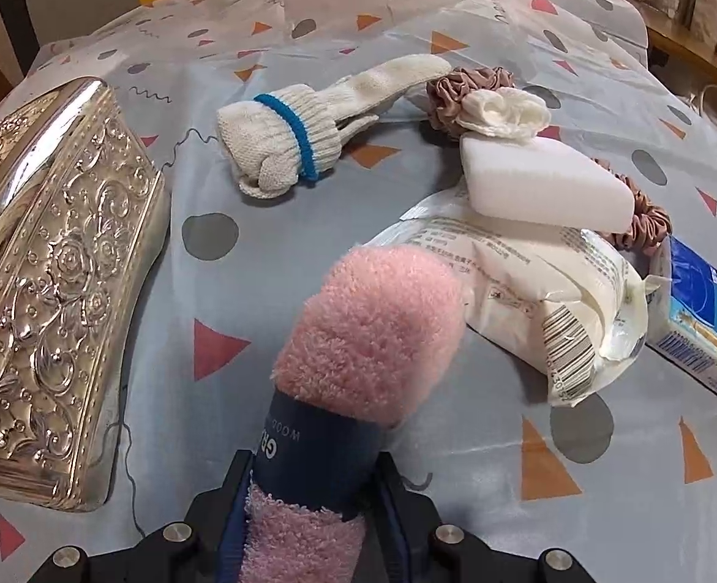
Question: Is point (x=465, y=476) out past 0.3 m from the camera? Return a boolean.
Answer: False

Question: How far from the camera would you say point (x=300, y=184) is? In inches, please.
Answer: 7.6 in.

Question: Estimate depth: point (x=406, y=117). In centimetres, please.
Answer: 22.0 cm.

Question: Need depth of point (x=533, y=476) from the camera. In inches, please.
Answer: 4.5 in.

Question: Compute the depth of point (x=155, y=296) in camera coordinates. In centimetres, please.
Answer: 16.1 cm.

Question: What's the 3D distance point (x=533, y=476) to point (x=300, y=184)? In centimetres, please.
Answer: 17.3 cm.

